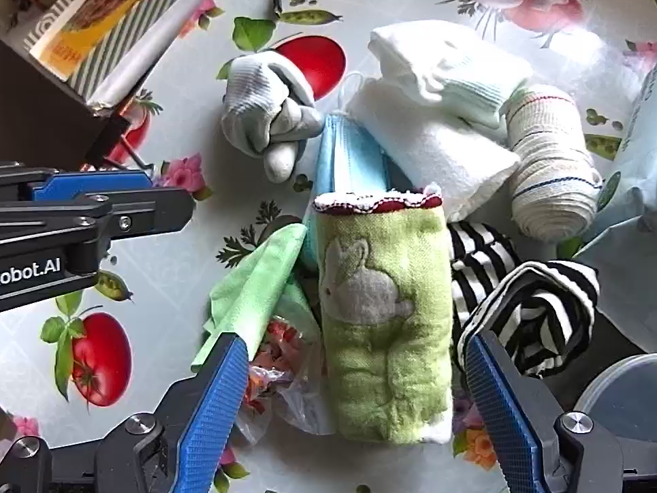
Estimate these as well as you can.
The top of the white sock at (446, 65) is six centimetres above the table.
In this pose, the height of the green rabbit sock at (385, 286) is seven centimetres.
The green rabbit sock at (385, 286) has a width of five centimetres.
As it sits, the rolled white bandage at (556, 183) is five centimetres tall.
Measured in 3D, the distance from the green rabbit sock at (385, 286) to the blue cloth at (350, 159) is eight centimetres.
